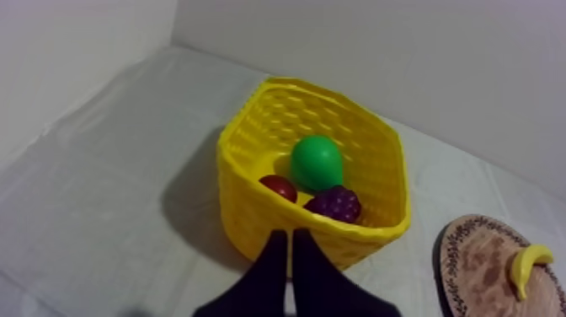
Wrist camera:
Do you think the surface at <153, 135> or the surface at <140, 174> is closer to the camera?
the surface at <140, 174>
Do you think the surface at <516, 257> or the surface at <330, 40> is closer to the camera?
the surface at <516, 257>
Do you think the surface at <13, 143> or the surface at <107, 279> is closer to the camera?
the surface at <107, 279>
In this photo, does the surface at <45, 157> lie less than 200 millimeters from the point the shot was taken from?
no
Give me the direct distance from the surface at <330, 40> to the surface at <45, 157>. Answer in mm.
512 millimeters
